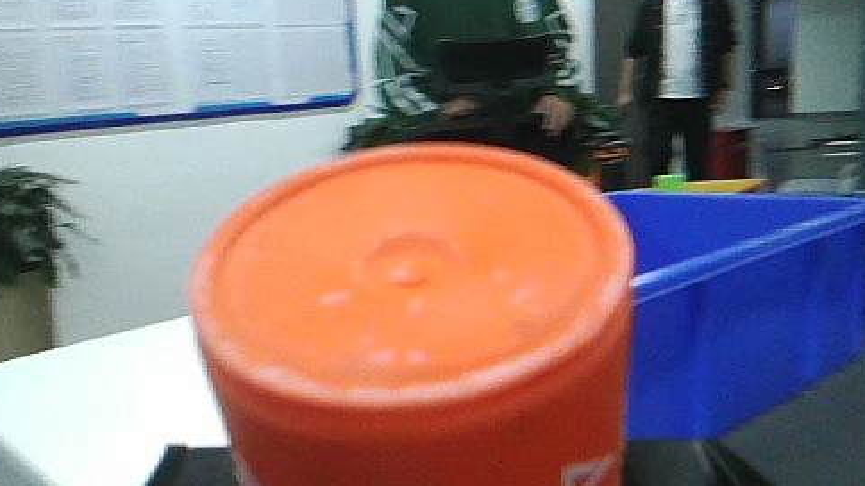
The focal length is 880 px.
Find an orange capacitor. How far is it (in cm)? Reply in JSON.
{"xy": [413, 311], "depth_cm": 8.2}
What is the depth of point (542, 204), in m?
0.09
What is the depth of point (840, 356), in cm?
89.6
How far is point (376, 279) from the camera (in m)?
0.09
